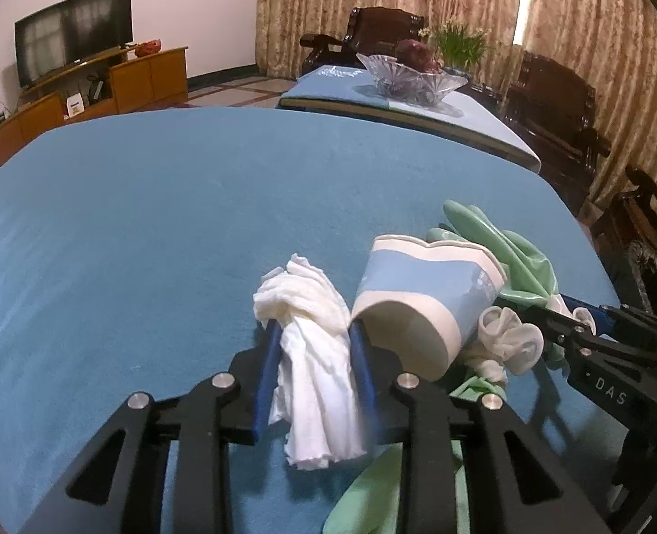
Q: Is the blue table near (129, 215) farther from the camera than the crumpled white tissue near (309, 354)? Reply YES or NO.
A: YES.
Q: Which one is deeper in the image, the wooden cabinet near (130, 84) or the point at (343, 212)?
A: The wooden cabinet near (130, 84).
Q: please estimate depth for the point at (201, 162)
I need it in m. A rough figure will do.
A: 0.27 metres.
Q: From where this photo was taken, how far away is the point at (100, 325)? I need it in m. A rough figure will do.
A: 0.13 metres.
